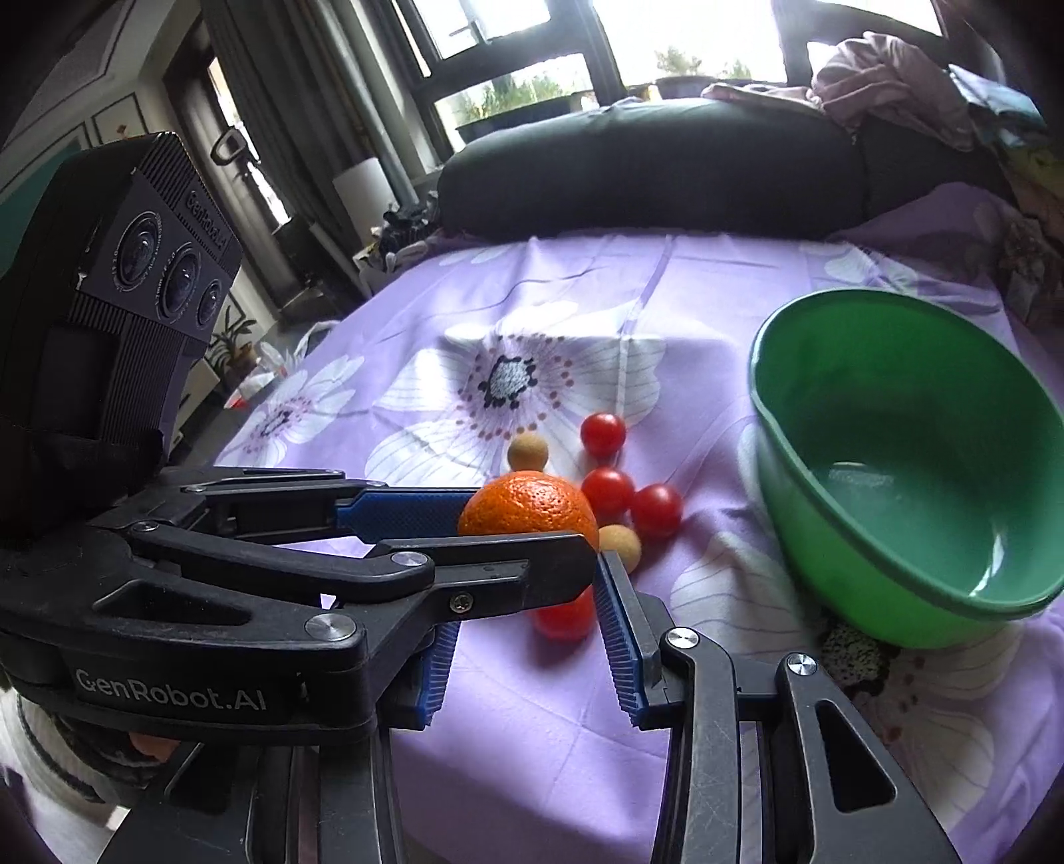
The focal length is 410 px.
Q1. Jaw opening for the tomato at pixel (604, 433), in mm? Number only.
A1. 27

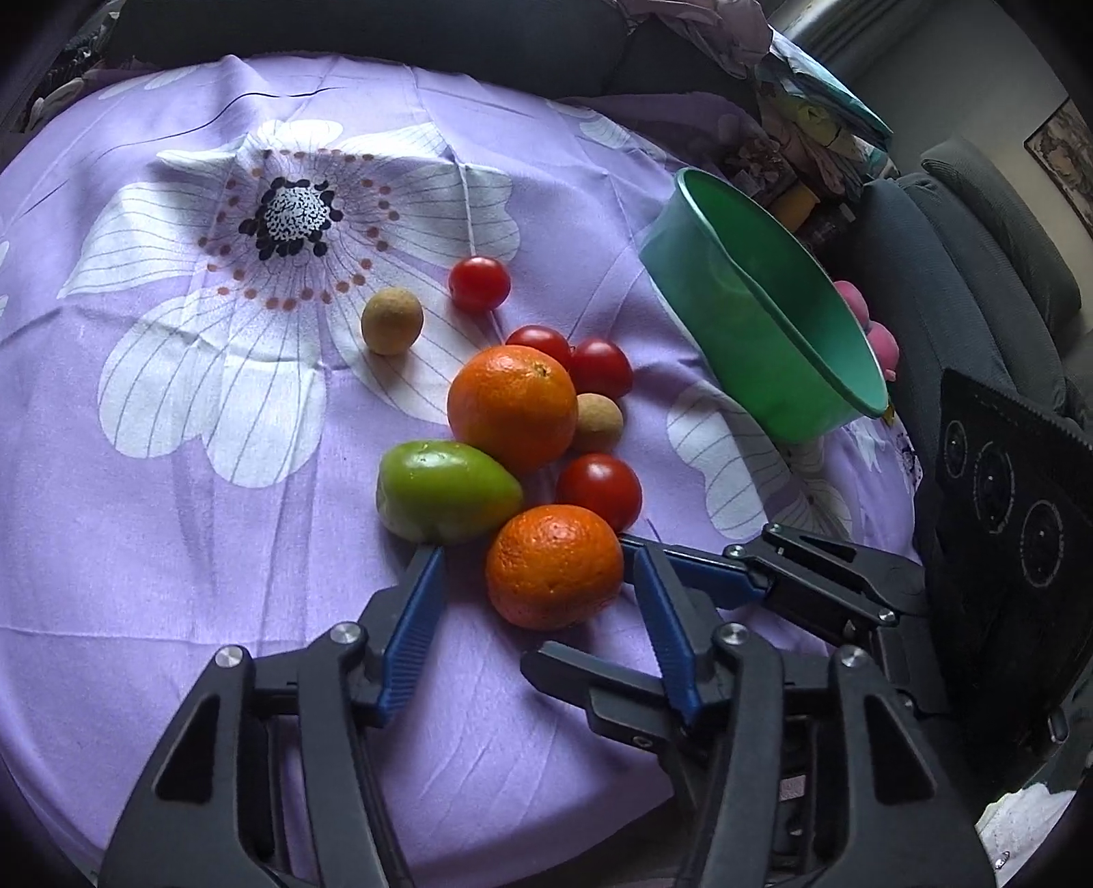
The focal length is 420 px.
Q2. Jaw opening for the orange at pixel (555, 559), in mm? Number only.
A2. 40

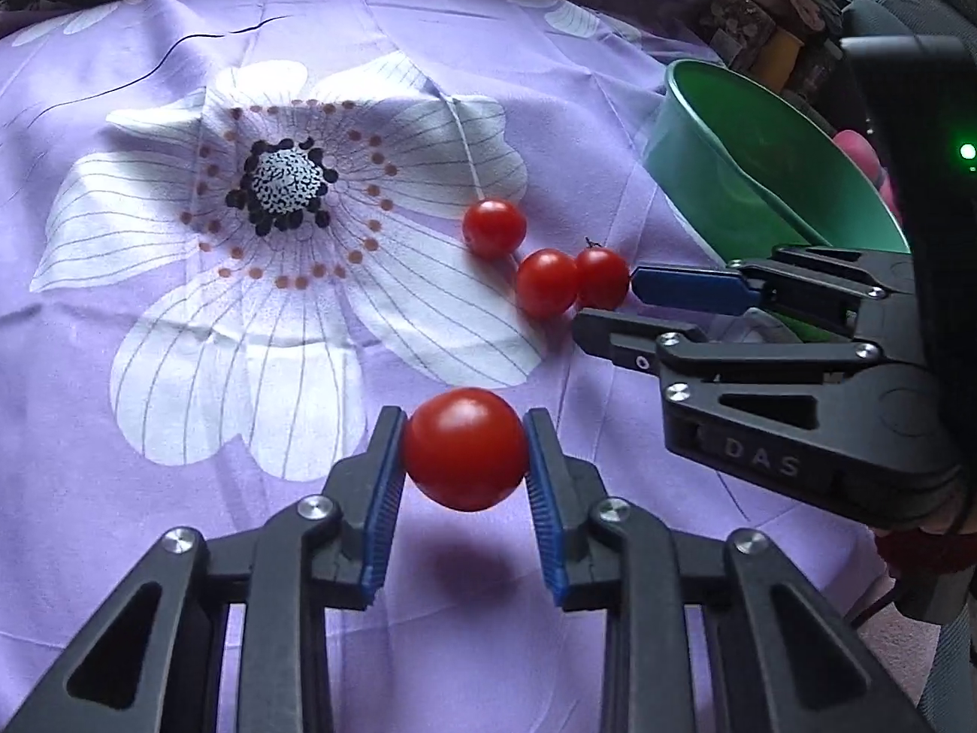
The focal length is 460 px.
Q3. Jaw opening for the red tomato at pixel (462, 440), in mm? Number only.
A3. 30

